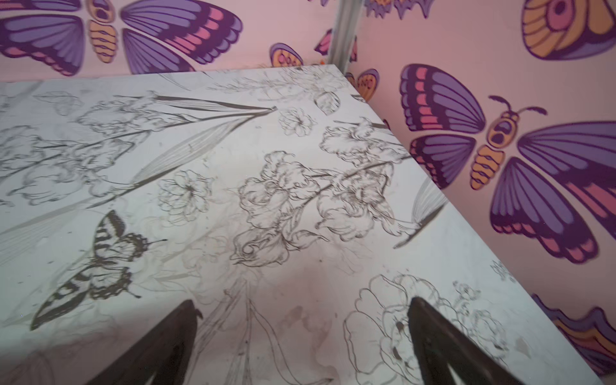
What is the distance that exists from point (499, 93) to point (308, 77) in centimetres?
28.2

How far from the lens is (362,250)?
0.216 m

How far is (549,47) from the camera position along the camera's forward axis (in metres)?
0.191

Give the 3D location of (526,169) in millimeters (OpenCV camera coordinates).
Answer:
(230, -18, 221)

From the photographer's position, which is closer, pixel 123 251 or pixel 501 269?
pixel 123 251

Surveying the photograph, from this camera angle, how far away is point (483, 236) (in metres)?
0.271

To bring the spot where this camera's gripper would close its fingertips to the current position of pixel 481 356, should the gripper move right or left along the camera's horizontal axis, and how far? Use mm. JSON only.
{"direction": "right", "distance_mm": 52}

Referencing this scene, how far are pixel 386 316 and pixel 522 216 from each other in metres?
0.186

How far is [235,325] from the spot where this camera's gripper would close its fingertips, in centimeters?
10.1

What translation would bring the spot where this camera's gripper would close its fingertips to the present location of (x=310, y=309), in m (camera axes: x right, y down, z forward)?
(0.006, 0.042, 0.085)

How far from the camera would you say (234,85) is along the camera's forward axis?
0.360m

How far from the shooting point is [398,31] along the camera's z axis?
1.108 feet

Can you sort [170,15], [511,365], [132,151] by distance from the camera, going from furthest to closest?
[170,15] > [132,151] > [511,365]

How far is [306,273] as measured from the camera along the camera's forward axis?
19.6cm

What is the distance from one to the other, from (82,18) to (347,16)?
1.390 feet

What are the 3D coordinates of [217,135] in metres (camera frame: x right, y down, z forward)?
(-0.112, -0.065, 0.286)

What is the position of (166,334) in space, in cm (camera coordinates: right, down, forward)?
(-4.7, 4.7, 7.5)

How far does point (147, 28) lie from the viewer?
1.108 ft

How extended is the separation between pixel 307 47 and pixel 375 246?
1.323ft

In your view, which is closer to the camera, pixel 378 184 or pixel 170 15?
pixel 378 184

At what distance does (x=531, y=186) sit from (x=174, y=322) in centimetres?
31.7

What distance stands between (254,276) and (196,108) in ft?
0.805

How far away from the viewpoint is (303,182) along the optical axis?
258 mm

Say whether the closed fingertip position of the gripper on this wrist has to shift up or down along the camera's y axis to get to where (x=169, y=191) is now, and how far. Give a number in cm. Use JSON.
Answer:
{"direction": "up", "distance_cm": 4.9}

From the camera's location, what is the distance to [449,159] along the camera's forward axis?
0.976 feet

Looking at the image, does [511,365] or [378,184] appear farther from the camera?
[378,184]

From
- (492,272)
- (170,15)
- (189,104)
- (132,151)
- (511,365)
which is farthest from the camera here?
(170,15)
